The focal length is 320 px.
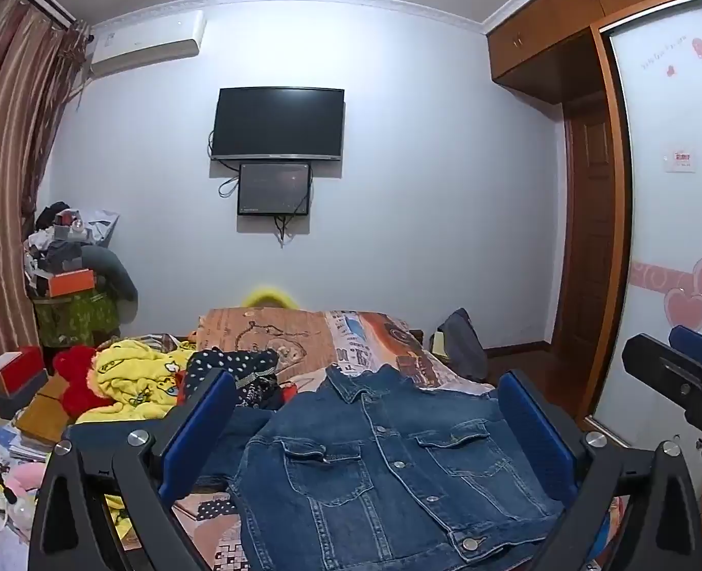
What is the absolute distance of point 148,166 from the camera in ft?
4.84

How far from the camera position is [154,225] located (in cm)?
155.0

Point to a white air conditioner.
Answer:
(145,42)

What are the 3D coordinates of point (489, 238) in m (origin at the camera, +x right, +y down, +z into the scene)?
(0.937, -0.319, 1.965)

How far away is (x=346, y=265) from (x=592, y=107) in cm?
212.8

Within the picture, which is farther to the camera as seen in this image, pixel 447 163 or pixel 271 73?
pixel 447 163

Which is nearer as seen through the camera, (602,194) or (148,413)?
(148,413)

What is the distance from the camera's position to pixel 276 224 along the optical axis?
1697 mm

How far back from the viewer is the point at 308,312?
1142mm

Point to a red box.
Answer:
(13, 370)

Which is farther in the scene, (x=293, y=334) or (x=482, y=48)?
(x=482, y=48)

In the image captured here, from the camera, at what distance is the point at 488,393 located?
2.041ft

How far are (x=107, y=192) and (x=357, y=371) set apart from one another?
1.83 metres

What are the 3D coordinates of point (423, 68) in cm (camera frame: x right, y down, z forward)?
(45.8, -141.7, 165.1)

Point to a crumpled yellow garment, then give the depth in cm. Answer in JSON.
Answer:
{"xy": [136, 378], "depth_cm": 59.8}

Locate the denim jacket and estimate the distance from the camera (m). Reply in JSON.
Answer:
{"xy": [380, 479], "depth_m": 0.367}

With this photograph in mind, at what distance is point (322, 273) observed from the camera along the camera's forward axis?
1.80 meters

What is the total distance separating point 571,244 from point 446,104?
1378mm

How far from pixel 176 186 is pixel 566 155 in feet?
9.00

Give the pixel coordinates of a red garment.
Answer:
(76, 379)

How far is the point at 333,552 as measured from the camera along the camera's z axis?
0.23 meters

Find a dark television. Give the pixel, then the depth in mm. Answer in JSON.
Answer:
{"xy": [278, 124], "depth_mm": 1511}

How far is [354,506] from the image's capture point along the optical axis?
1.006ft
